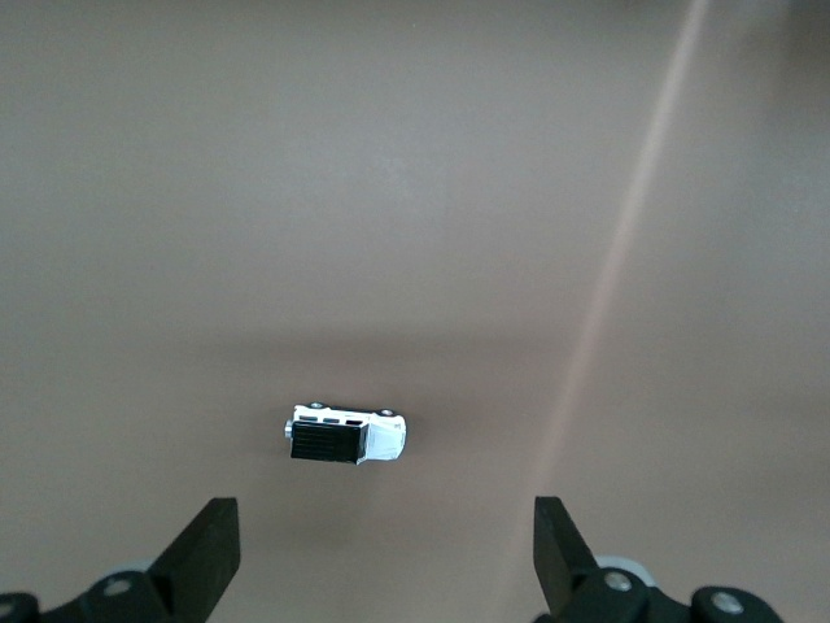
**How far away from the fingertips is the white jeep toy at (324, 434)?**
Around 0.391 m to the white jeep toy at (324, 434).

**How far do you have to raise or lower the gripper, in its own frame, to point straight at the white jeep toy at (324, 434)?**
In the gripper's own frame, the vertical correction needed to align with the white jeep toy at (324, 434) is 0.096 m down.

